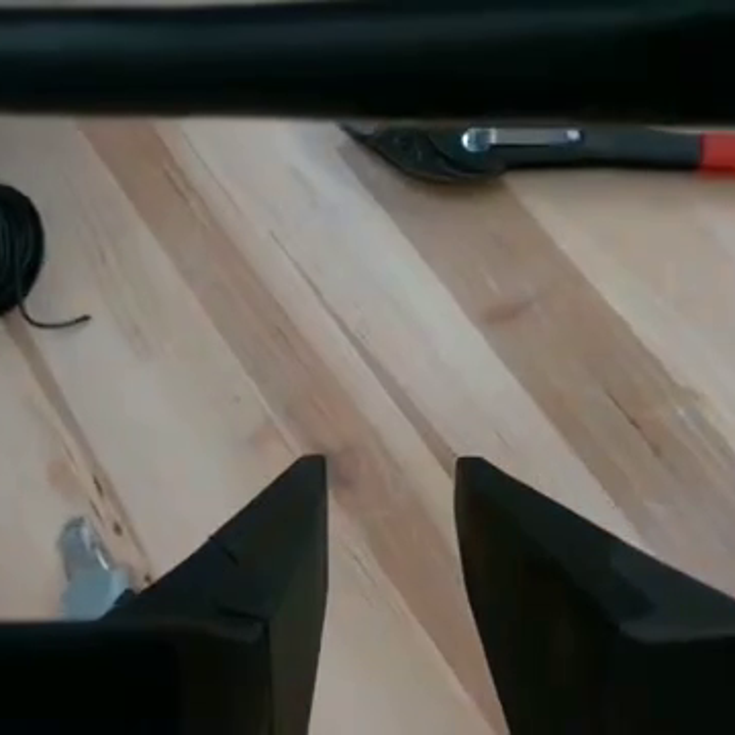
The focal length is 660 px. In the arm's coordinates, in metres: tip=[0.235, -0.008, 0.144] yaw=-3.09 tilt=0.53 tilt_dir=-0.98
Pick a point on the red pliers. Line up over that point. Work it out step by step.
Red pliers: pixel (439, 154)
Spot straight below the gripper: (475, 451)
Offset right in the image ≈ -0.011 m
Offset up in the image ≈ 0.114 m
Image right, in the arm's axes = (cos(yaw), sin(yaw)) = (cos(-3.09), sin(-3.09)) = (-0.999, -0.052)
Image up, in the arm's axes = (-sin(yaw), cos(yaw)) = (0.052, -0.999)
Move = offset right · image right + offset up · image up = -0.011 · (-0.999, -0.052) + 0.114 · (0.052, -0.999) = (0.017, -0.113) m
New position = tip + move = (0.235, -0.008) + (0.017, -0.113) = (0.252, -0.121) m
Distance to move = √(0.017² + (-0.113)²) = 0.114 m
Lined up before moving (within 0.02 m)? 0.114 ≥ 0.02, so no
